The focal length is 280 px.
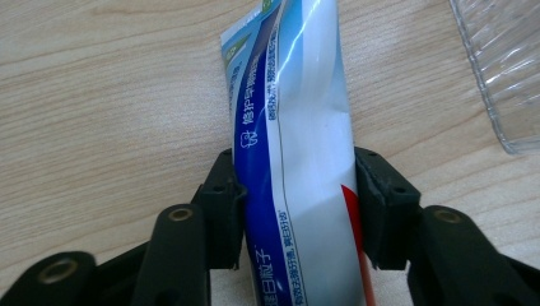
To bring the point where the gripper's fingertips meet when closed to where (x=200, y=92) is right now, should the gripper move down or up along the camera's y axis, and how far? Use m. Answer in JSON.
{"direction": "up", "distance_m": 0.034}

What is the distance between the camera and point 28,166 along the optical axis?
0.402 feet

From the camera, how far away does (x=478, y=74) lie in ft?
0.366

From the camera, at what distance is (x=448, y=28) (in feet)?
0.378

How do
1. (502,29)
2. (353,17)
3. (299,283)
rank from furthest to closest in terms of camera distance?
(353,17) > (502,29) > (299,283)

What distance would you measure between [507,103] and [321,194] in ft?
0.287

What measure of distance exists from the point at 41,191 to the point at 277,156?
4.61 inches

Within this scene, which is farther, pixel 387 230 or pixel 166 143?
pixel 166 143

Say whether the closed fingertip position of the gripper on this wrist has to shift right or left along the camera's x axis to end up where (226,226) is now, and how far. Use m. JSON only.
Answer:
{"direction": "left", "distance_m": 0.021}

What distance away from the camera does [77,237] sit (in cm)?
11.7

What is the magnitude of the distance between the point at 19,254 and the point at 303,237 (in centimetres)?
13.0

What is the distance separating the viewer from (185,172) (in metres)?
0.117

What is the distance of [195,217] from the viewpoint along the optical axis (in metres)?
0.068

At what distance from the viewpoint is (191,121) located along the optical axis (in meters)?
0.119

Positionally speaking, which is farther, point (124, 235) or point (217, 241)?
point (124, 235)

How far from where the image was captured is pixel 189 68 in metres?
0.122

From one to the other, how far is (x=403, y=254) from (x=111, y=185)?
0.114 meters

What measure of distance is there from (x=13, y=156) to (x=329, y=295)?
14.6 cm

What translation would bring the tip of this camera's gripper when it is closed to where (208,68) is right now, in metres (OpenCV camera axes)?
(-0.037, -0.045, 0.008)

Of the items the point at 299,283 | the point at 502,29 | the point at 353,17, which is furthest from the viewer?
the point at 353,17

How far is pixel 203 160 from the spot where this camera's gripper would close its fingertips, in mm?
38

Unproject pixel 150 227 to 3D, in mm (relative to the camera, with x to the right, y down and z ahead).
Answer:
(-50, 31, 115)

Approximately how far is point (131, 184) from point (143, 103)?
0.116 ft

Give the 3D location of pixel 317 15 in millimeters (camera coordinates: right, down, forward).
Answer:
(11, -33, 67)

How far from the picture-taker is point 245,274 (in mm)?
109

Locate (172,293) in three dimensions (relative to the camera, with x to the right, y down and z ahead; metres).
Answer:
(-0.017, 0.025, 0.049)

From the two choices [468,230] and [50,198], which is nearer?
[468,230]
